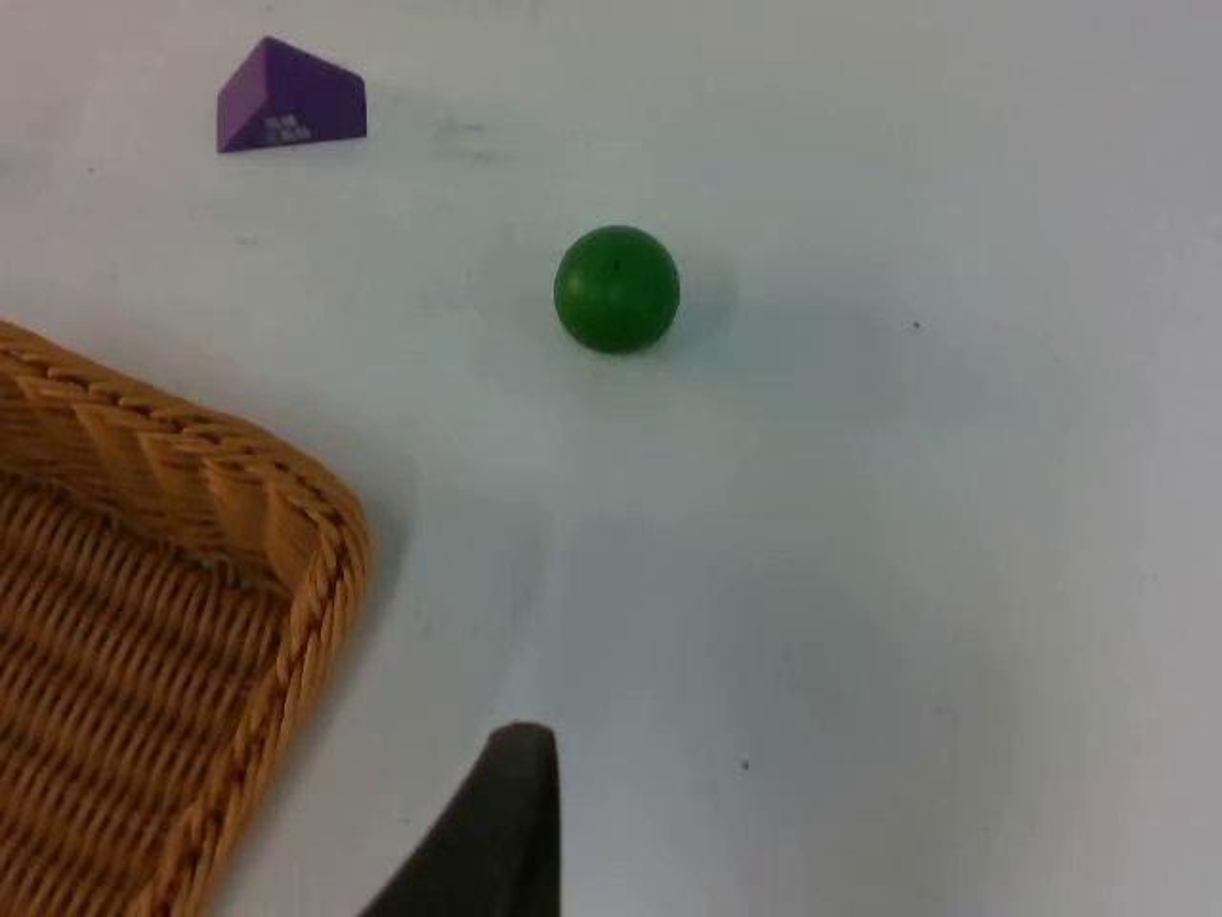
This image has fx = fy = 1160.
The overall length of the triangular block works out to 58 mm.
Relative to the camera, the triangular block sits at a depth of 442 mm.
